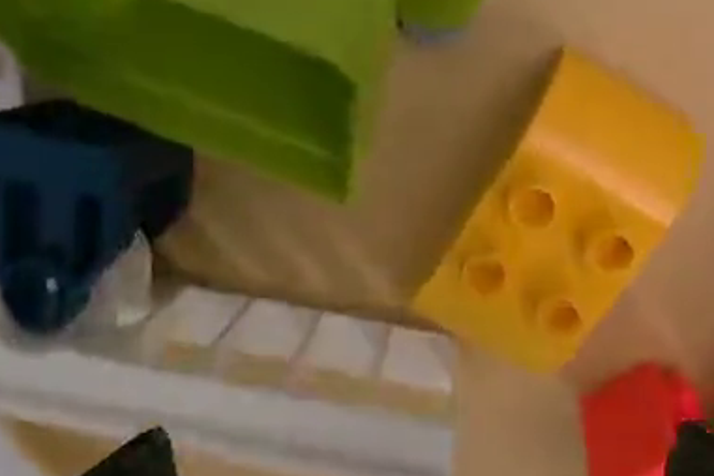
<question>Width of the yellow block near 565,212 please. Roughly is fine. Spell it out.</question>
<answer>Three centimetres</answer>
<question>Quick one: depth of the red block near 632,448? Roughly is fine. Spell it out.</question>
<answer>Fifteen centimetres</answer>
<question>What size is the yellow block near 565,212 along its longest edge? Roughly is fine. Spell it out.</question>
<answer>Six centimetres</answer>
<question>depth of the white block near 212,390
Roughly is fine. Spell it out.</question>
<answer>Thirteen centimetres</answer>
